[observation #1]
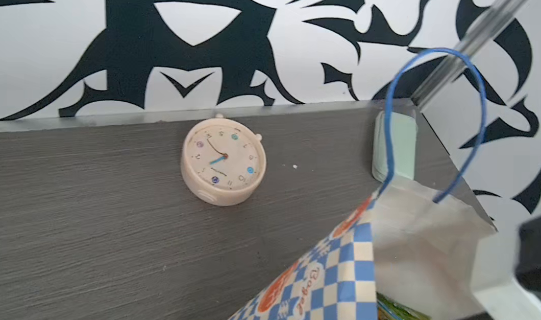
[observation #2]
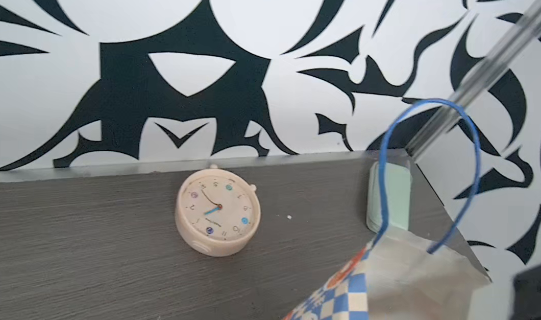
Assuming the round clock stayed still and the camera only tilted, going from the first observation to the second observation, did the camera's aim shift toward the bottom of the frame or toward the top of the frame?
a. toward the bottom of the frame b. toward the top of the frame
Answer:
b.
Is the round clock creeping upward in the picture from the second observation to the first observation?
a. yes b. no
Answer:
a.
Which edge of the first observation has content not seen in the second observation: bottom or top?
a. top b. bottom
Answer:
b.
